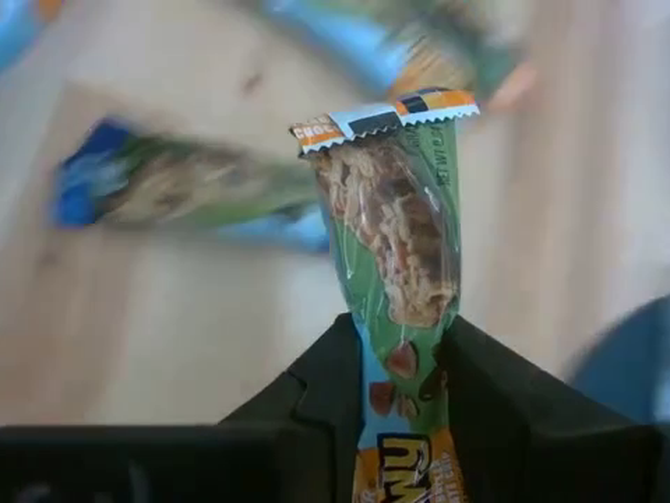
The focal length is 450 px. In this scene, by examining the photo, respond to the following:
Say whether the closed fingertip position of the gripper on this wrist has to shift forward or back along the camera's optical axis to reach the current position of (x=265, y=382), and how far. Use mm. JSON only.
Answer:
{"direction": "forward", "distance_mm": 52}

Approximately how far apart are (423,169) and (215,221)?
77 millimetres

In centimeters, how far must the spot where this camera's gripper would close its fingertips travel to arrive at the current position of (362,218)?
3.2

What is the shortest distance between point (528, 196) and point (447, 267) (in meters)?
0.15

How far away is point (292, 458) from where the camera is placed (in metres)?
0.04

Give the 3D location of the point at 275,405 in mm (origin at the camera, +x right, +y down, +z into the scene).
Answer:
(-8, 22, 63)

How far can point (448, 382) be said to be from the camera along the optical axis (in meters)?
0.09

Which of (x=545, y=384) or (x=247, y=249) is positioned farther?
(x=247, y=249)

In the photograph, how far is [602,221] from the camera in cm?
23.7

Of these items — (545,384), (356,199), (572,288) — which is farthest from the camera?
(572,288)

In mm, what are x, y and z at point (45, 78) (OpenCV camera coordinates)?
(-93, -56, 149)

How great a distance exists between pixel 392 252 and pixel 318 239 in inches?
2.75

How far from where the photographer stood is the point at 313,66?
7.32 inches

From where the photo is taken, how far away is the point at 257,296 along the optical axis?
0.537 feet

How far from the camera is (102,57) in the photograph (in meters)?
0.16

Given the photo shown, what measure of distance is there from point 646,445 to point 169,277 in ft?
0.47

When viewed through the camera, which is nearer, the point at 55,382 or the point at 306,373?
the point at 306,373

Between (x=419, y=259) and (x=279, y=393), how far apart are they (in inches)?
1.58

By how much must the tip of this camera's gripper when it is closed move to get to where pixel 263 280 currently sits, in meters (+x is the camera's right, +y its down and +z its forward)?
(-0.041, -0.009, 0.057)

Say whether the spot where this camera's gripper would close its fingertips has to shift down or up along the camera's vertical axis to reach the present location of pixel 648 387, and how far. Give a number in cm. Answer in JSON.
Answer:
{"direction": "down", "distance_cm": 5.2}

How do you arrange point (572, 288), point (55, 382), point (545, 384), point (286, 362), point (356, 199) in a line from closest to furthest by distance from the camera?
point (545, 384) < point (356, 199) < point (55, 382) < point (286, 362) < point (572, 288)

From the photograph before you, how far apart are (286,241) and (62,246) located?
70mm

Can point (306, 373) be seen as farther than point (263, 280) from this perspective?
No

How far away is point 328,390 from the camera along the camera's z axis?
0.07 meters

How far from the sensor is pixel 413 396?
0.09 metres

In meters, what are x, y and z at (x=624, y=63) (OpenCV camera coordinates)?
(0.175, -0.113, 0.265)

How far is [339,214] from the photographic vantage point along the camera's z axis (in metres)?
0.09
